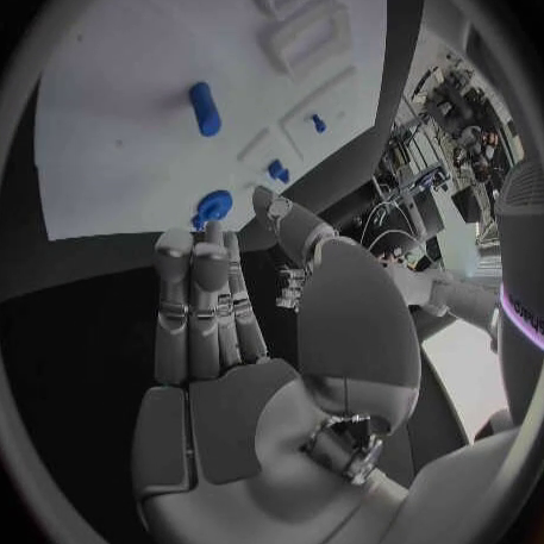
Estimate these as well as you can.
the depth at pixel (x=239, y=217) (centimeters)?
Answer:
34.6
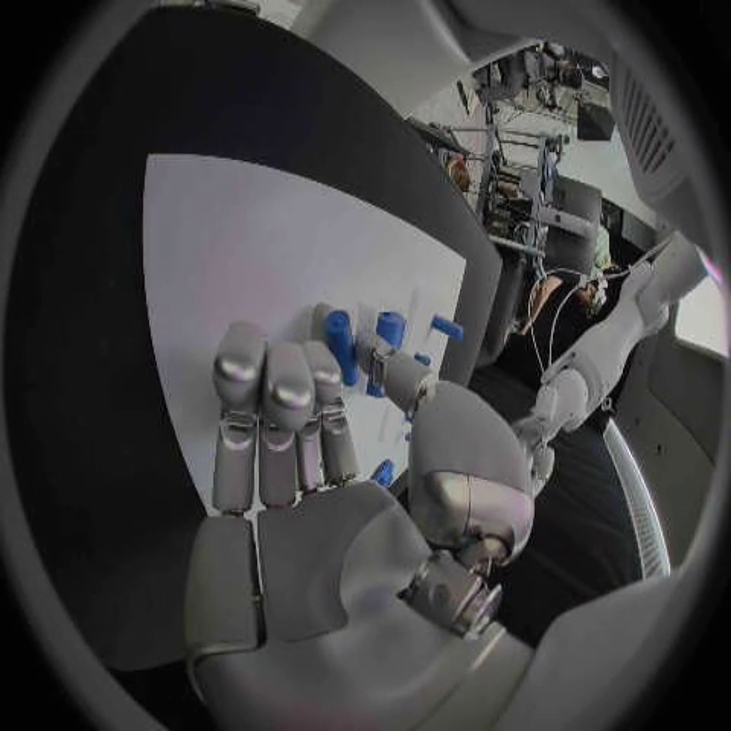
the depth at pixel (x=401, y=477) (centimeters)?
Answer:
45.1
